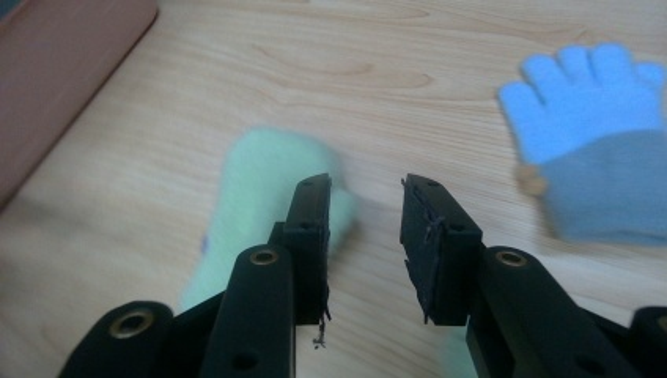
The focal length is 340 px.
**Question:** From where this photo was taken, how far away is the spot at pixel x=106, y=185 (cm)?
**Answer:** Around 22.5 cm

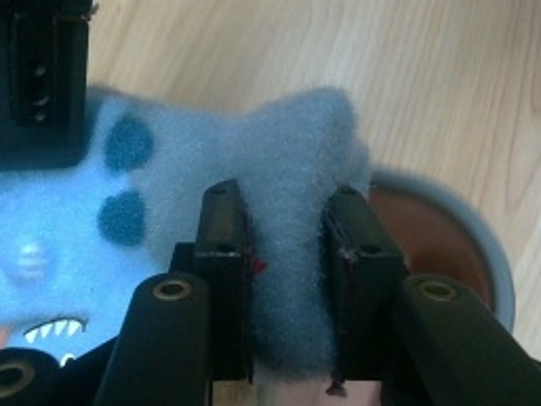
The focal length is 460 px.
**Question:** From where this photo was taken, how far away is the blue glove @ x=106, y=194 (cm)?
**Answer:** Around 12.0 cm

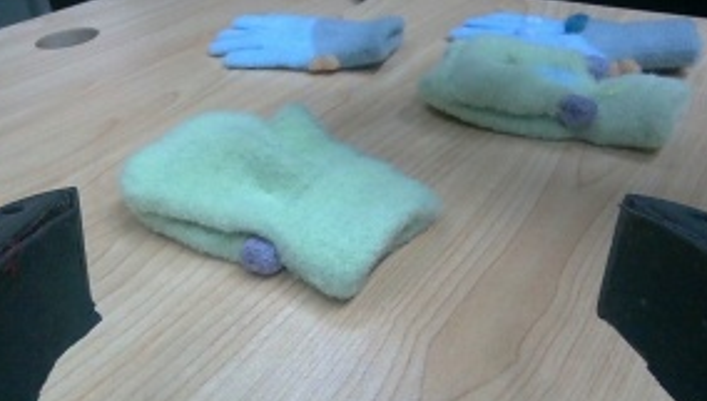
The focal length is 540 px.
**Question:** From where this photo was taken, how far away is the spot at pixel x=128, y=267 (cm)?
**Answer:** Around 19.1 cm

